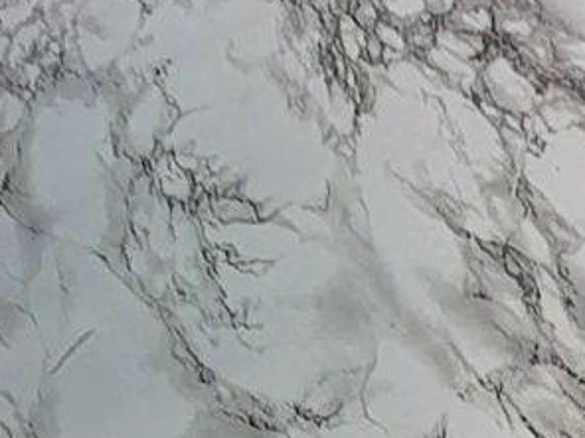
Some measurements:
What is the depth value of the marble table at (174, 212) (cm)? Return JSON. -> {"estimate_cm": 33.2}
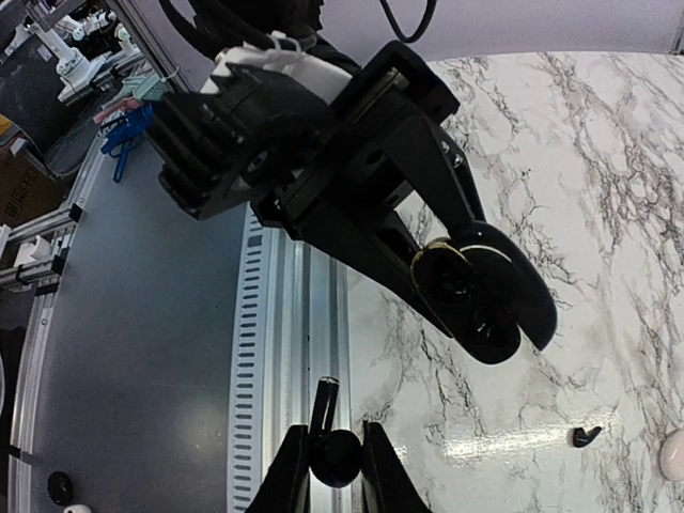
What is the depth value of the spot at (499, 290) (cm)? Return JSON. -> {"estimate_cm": 10.9}
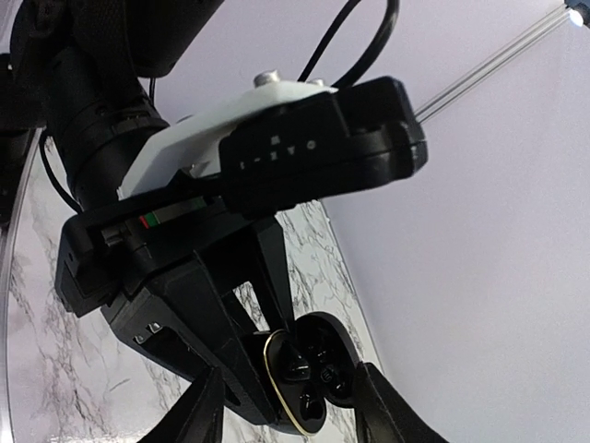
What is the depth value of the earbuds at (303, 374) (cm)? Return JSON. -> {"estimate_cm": 11.8}
